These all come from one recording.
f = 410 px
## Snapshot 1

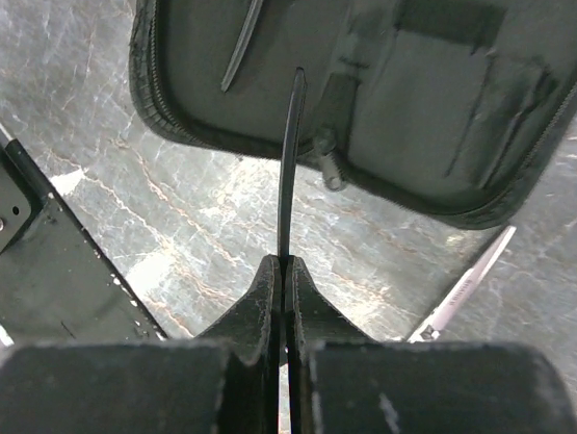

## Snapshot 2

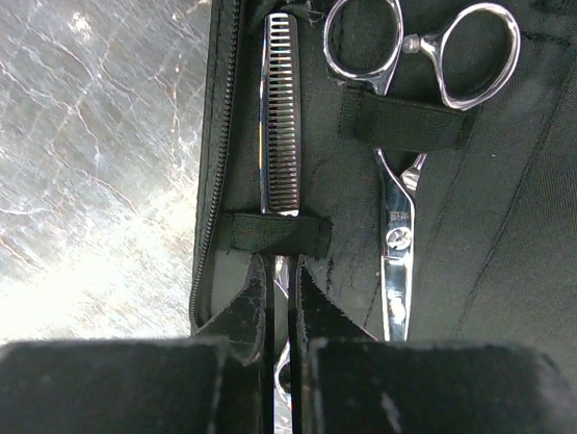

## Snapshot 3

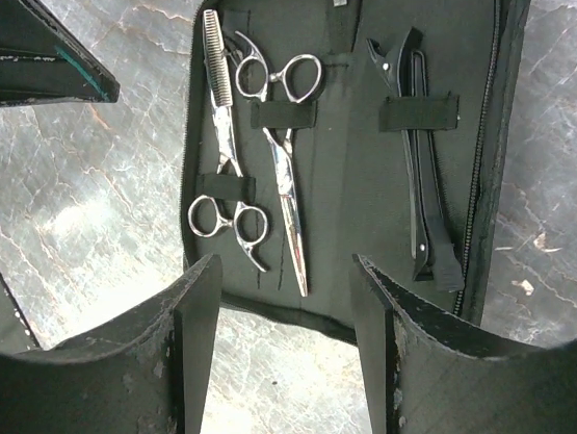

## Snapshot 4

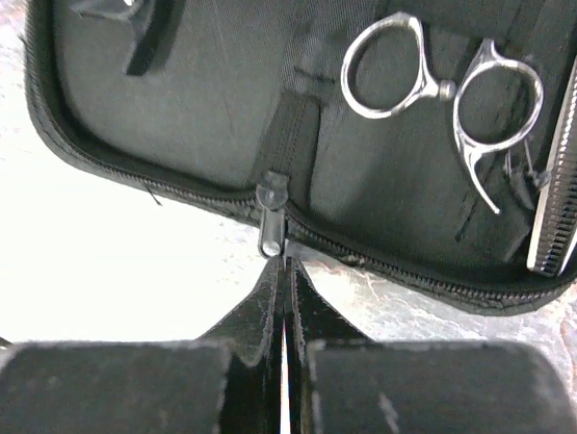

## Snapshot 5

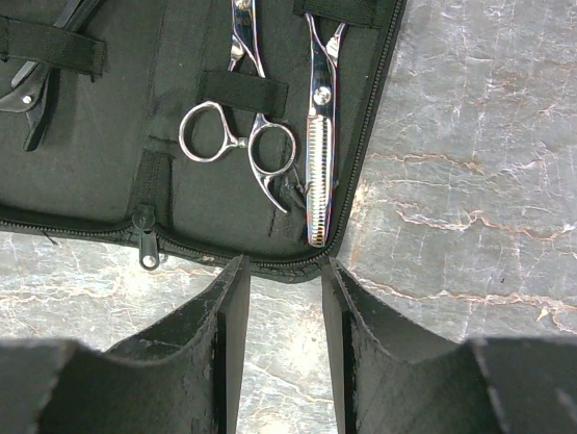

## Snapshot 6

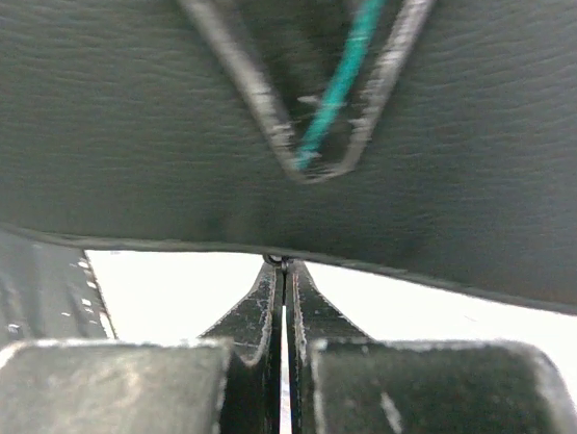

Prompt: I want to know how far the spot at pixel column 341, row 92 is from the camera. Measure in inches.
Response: 3.1 in

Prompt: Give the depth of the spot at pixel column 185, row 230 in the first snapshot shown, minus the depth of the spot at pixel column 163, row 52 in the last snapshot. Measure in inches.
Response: 6.8 in

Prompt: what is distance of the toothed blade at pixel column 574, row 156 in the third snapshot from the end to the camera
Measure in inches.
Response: 4.7 in

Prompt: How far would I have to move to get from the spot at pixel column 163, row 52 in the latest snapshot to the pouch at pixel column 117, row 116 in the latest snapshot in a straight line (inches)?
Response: 0.7 in

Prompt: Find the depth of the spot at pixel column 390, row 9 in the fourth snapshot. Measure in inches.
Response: 4.7 in

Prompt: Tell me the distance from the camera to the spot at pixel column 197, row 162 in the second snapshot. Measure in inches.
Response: 5.5 in

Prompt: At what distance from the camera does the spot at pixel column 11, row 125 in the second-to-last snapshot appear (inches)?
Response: 8.1 in

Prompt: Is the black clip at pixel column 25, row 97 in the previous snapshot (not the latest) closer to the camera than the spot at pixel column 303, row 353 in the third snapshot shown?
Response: yes

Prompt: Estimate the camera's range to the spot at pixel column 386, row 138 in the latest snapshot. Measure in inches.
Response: 3.4 in

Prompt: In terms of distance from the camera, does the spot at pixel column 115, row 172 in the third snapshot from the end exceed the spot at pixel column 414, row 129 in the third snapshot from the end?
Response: yes

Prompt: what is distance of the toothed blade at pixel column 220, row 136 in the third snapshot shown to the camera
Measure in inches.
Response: 10.4 in

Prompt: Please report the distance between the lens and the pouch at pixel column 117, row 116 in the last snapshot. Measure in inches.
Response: 3.5 in

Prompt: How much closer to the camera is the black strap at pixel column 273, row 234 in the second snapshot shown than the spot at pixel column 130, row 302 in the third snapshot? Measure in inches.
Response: 6.8 in

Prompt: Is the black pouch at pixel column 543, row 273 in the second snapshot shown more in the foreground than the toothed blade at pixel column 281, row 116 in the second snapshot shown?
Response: no

